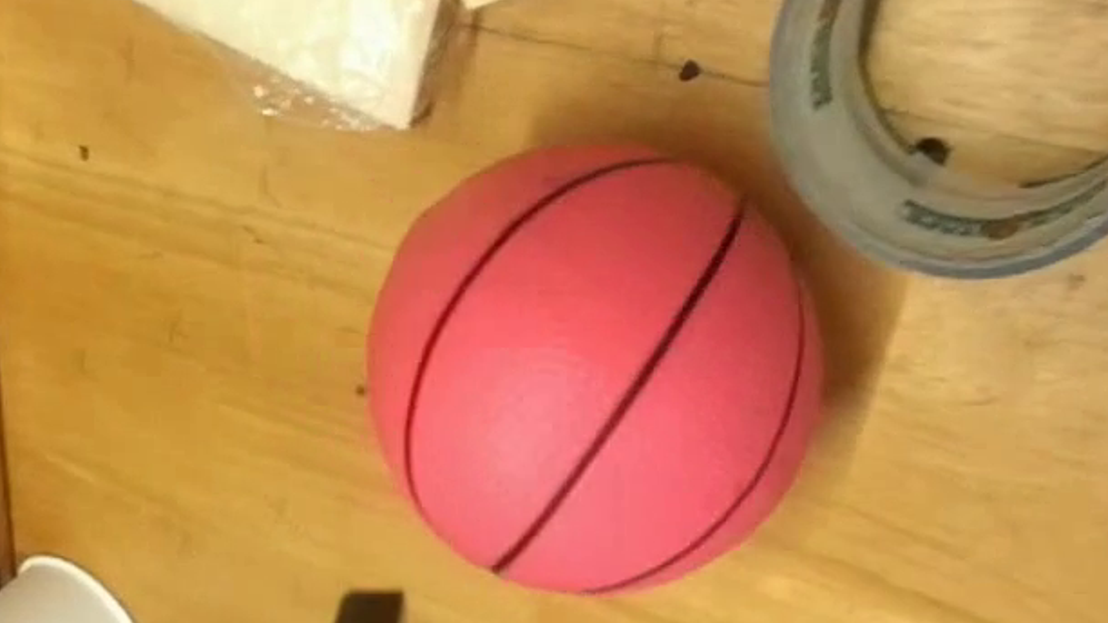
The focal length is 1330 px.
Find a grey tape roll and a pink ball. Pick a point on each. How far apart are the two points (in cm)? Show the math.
Grey tape roll: at (955, 225), depth ~ 31.5 cm
Pink ball: at (592, 361), depth ~ 30.3 cm
Gap across the image ~ 9.3 cm
Depth gap = 31.5 - 30.3 = 1.2 cm
Distance = sqrt(gap across the image**2 + depth gap**2) = sqrt(9.3**2 + 1.2**2) = 9.4 cm
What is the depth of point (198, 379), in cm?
53.7
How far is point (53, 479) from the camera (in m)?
0.625
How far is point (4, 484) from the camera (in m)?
0.645
